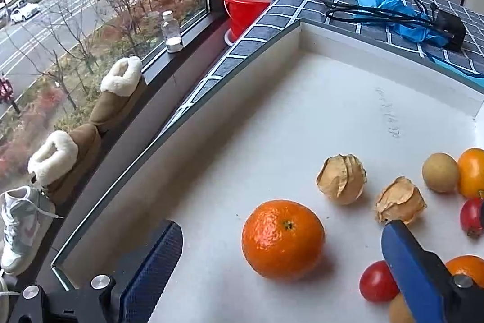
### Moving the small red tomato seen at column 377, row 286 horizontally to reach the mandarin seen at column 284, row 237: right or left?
left

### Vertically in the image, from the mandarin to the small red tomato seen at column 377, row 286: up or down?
down

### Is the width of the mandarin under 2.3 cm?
no

